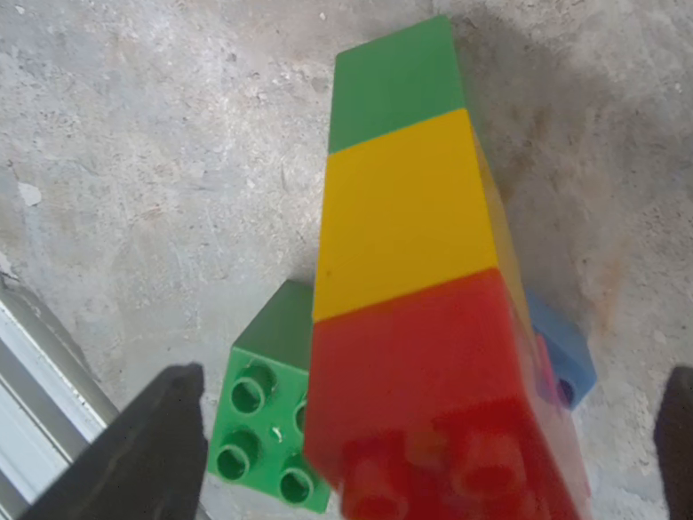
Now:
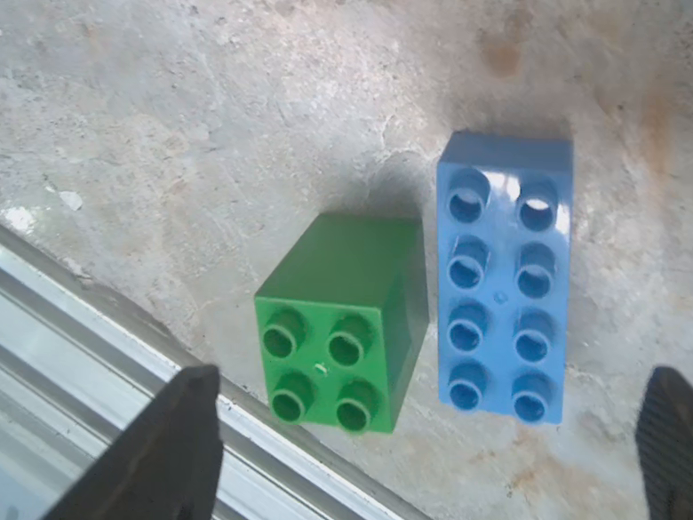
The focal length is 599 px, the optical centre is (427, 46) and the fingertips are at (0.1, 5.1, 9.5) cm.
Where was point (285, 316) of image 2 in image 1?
[259, 372]
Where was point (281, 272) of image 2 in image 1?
[256, 327]
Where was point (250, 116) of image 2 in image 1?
[252, 170]
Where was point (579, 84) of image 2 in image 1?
[556, 231]
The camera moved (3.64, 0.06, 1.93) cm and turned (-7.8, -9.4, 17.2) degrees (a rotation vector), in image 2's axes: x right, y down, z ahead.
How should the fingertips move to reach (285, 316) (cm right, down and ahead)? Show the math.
Match in image 1: (259, 372)
Lens distortion: small
Without the rotation = (259, 372) rotated by (7.8, 9.4, -17.2) degrees = (450, 287)
Parallax in x = 450 - 285 = 165 px
Pixels from centre = 450 - 427 = 23 px
Depth = (focal length · move right - pixels from centre · move ahead) / parallax = (599 · 3.64 - 23 · 1.93) / 165 = (2180.36 - 44.39) / 165 = 2135.97 / 165 = 12.9 cm
Right of the camera ≈ -3.1 cm
Down from the camera ≈ 5.4 cm
From the fingertips = (right, down, depth) - fingertips = (-3.1, 5.4, 12.9) - (0.1, 5.1, 9.5) = (-3.2, 0.3, 3.4) cm
Would closing now pinch that exact spot? no
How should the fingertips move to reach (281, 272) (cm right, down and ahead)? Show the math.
Match in image 1: (256, 327)
Lens distortion: small
Without the rotation = (256, 327) rotated by (7.8, 9.4, -17.2) degrees = (435, 250)
Parallax in x = 435 - 281 = 154 px
Pixels from centre = 435 - 427 = 8 px
Depth = (focal length · move right - pixels from centre · move ahead) / parallax = (599 · 3.64 - 8 · 1.93) / 154 = (2180.36 - 15.44) / 154 = 2164.92 / 154 = 14.1 cm
Right of the camera ≈ -3.4 cm
Down from the camera ≈ 4.9 cm
From the fingertips = (right, down, depth) - fingertips = (-3.4, 4.9, 14.1) - (0.1, 5.1, 9.5) = (-3.5, -0.2, 4.6) cm
Would closing now pinch that exact spot? no
